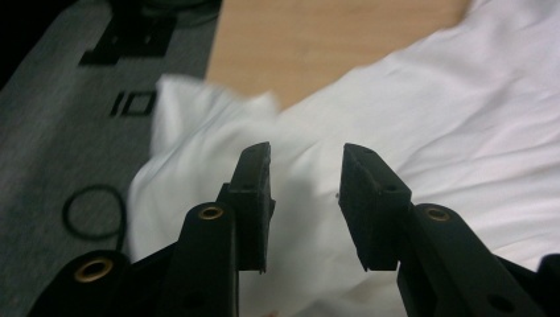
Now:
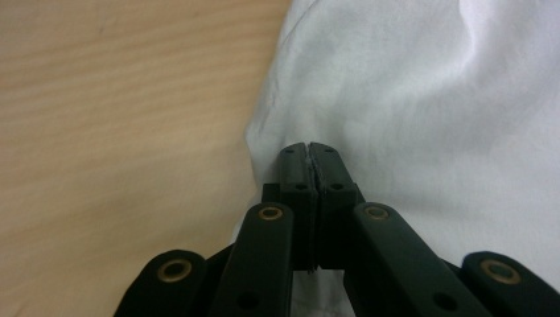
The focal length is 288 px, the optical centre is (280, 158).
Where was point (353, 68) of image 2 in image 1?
[487, 169]
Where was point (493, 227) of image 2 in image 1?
out of view
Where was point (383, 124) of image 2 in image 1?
[511, 214]
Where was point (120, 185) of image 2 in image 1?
[328, 213]
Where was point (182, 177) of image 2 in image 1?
hidden
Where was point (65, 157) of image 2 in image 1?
[285, 184]
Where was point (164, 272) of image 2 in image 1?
on the gripper
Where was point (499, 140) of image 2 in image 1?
out of view
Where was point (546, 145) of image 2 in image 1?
out of view
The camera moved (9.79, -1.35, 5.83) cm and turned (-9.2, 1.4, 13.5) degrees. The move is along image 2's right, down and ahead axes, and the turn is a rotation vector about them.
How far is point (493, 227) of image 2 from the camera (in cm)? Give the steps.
In image 1: out of view, so can't triangulate
Depth by eye ~ 9.5 cm
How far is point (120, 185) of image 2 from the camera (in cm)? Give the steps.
In image 1: (328, 213)
Lens distortion: small
Corrected for the turn = (328, 213) rotated by (9.2, -1.4, -13.5) degrees = (326, 155)
Disparity in x = 326 - 120 = 206 px
Pixels from centre = 326 - 280 = 46 px
Depth = (focal length * move right - pixels from centre * move ahead) / disparity = (288 * 9.79 - 46 * 5.83) / 206 = (2819.52 - 268.18) / 206 = 2551.34 / 206 = 12.4 cm
